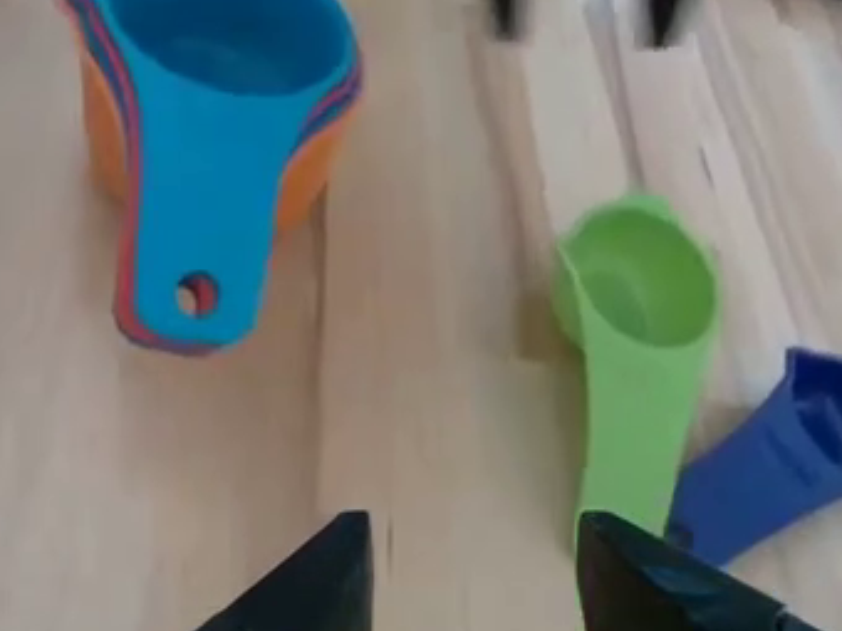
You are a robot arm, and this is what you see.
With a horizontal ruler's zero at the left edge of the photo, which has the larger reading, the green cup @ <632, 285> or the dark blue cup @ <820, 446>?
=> the dark blue cup
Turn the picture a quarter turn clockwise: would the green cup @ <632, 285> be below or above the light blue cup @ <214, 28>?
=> below
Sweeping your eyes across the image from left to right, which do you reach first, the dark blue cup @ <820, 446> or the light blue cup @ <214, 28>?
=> the light blue cup
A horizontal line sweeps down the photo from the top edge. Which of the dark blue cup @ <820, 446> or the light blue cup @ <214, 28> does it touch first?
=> the light blue cup
